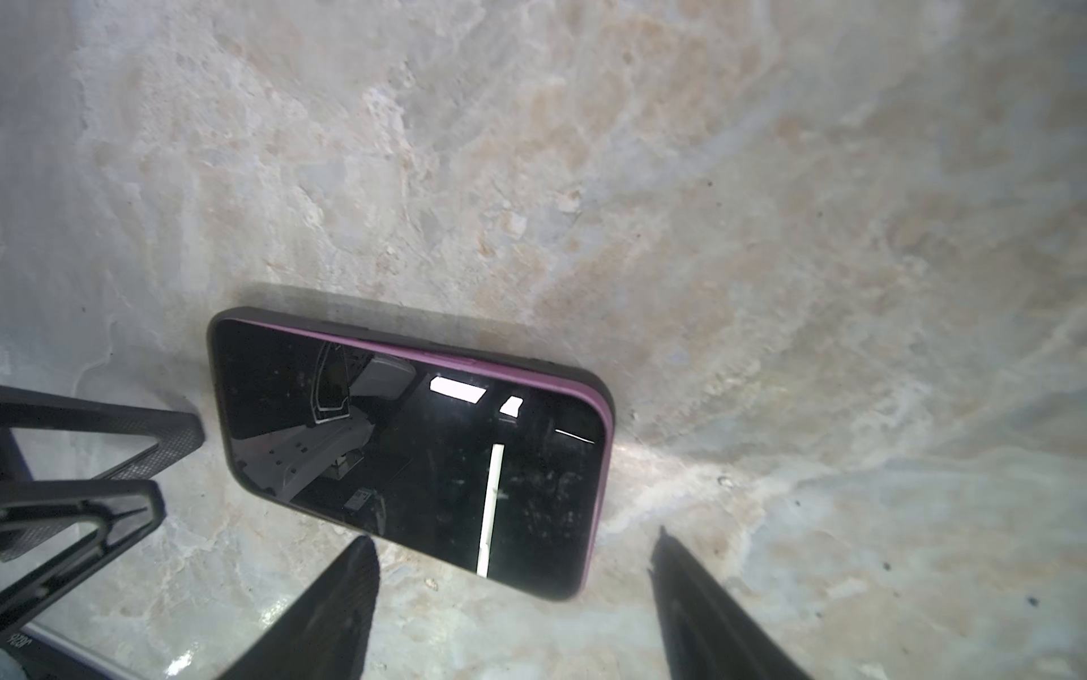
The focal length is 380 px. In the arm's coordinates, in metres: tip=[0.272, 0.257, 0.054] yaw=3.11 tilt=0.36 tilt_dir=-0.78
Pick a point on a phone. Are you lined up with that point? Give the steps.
Phone: at (439, 447)
Where the gripper would land: (536, 484)
Offset right in the image: about -0.033 m
Offset up in the image: about 0.008 m
Image right, in the arm's axes = (cos(yaw), sin(yaw)) = (cos(3.11), sin(3.11)) = (-1.000, 0.032)
Image up, in the arm's axes = (-sin(yaw), cos(yaw)) = (-0.032, -1.000)
Move = offset right * image right + offset up * image up = -0.033 * (-1.000, 0.032) + 0.008 * (-0.032, -1.000) = (0.033, -0.009) m
Target = tip + move = (0.272, 0.257) + (0.033, -0.009) = (0.305, 0.248) m
Length of the move = sqrt(0.033^2 + (-0.009)^2) = 0.034 m
Lined up (within 0.02 m)? 0.034 >= 0.02, so no
